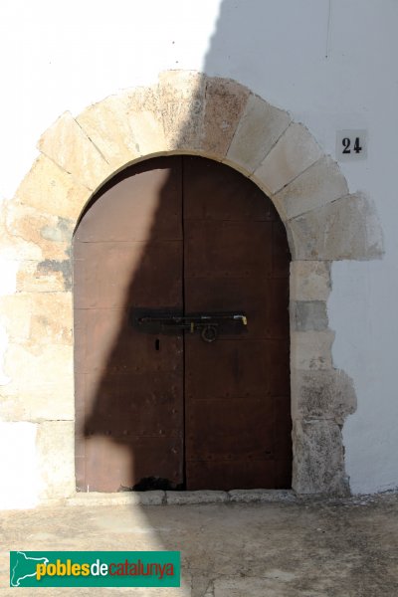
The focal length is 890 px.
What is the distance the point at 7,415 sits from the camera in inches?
188

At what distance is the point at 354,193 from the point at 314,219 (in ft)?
0.88

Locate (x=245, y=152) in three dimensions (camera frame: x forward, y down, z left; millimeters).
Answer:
(4883, -796, -253)

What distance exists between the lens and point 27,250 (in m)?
4.79

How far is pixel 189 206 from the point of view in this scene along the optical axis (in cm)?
504

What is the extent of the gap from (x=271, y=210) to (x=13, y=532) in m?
2.22

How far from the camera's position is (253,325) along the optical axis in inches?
200

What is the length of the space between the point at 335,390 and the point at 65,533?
5.42ft

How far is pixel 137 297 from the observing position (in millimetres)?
5012

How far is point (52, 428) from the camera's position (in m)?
4.80

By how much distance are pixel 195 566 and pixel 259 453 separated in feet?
4.16

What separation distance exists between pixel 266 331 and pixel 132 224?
97 centimetres

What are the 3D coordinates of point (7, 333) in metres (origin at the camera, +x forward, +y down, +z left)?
(4.78, 0.19, 1.02)

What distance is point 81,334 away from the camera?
498cm

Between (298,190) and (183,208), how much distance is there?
648mm

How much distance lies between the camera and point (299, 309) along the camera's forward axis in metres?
4.93

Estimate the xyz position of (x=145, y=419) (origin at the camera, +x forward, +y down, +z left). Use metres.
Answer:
(5.03, 0.68, 0.30)

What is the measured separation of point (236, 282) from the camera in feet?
16.6
